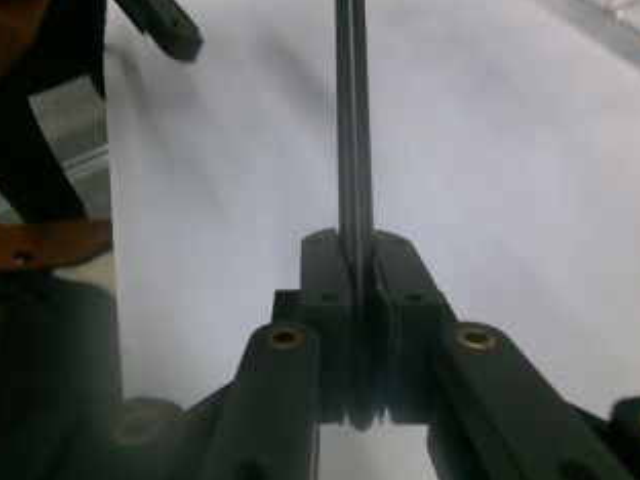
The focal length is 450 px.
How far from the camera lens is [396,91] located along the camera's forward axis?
26.3 cm

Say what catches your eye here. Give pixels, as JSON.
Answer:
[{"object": "thin black pen", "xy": [351, 117]}]

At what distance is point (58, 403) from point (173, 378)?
0.101 meters

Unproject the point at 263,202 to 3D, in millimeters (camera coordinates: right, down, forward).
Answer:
(-30, -20, 235)

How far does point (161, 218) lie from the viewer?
0.242m

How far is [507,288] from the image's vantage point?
185 mm

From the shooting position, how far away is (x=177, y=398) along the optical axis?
18.4 centimetres

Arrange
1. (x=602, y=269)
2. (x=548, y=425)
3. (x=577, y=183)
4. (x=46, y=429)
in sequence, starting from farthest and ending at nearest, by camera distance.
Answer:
(x=46, y=429) > (x=577, y=183) > (x=602, y=269) > (x=548, y=425)

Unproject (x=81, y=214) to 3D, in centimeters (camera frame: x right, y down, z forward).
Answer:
(-28.1, -3.0, 51.8)

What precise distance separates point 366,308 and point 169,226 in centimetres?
17.2

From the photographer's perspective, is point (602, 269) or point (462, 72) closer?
point (602, 269)

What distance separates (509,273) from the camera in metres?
0.188

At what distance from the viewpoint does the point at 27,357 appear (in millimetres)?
251

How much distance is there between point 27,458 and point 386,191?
22.1 cm

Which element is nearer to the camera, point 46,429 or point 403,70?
point 46,429

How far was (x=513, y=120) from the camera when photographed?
234mm

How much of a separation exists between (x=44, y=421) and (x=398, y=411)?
0.748 feet

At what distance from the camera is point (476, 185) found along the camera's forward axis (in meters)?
0.216
